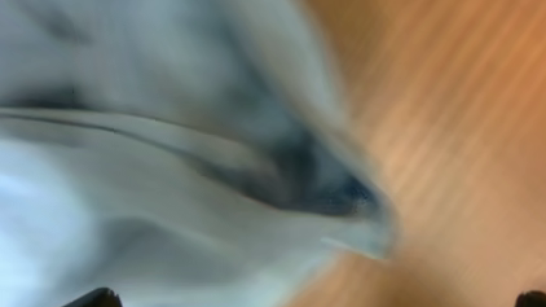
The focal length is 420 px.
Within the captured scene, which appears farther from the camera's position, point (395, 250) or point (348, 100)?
point (395, 250)

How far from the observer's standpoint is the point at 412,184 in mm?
187

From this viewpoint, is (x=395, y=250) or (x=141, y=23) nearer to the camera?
(x=141, y=23)

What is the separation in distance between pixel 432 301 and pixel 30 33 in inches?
8.30

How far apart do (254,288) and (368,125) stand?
9.0cm

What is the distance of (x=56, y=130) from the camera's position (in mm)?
158

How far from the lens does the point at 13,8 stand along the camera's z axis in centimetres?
14.4

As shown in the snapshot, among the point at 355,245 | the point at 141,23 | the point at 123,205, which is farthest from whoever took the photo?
the point at 355,245

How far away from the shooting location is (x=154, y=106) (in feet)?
0.526

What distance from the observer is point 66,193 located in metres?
0.166

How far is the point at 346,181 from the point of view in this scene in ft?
0.596

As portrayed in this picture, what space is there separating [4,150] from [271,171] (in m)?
0.096

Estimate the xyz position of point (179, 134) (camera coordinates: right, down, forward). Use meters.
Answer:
(-0.035, -0.007, 0.165)

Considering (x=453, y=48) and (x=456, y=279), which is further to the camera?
(x=456, y=279)

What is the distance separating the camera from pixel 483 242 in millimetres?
204

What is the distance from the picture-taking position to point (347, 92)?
0.553 ft

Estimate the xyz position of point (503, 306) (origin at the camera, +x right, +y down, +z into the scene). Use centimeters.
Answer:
(12.9, 8.6, 22.1)

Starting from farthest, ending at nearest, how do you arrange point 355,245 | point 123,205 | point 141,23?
1. point 355,245
2. point 123,205
3. point 141,23

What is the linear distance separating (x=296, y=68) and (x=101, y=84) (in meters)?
0.070

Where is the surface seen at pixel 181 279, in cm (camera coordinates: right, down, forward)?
(-3.9, 5.4, 18.5)

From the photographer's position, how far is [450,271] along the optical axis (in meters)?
0.207

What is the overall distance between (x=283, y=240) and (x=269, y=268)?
15 millimetres

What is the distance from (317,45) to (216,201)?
2.93 inches
